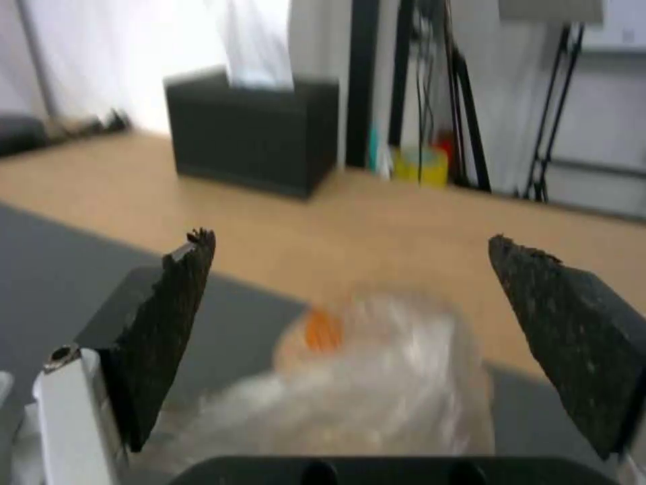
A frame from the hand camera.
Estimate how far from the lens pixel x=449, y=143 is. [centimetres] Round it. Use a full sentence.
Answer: Pixel x=449, y=143 appears at a camera distance of 238 cm.
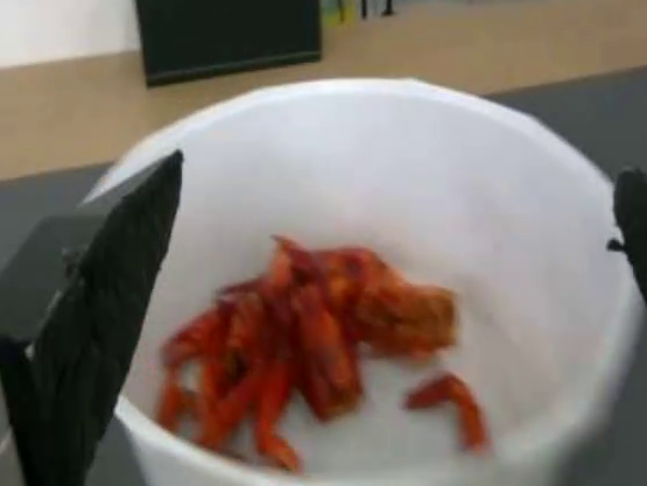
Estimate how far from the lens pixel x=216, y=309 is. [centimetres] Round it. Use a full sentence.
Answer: Pixel x=216, y=309 appears at a camera distance of 31 cm.
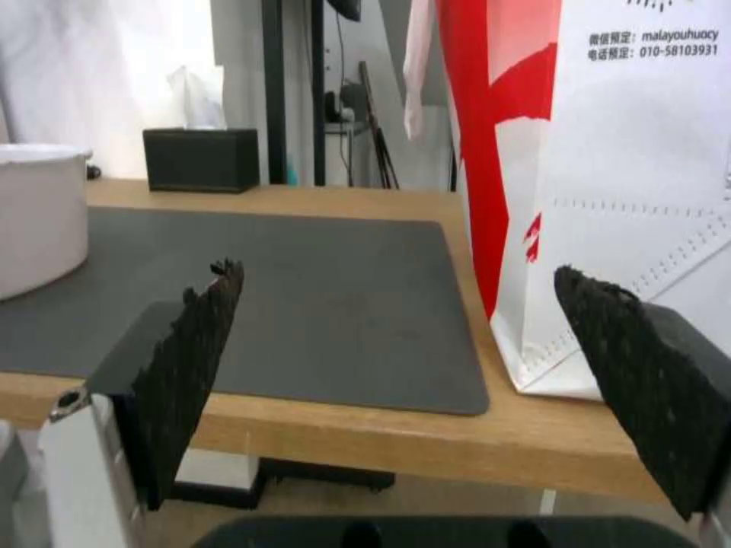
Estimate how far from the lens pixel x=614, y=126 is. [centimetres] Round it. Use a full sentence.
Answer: Pixel x=614, y=126 appears at a camera distance of 20 cm.
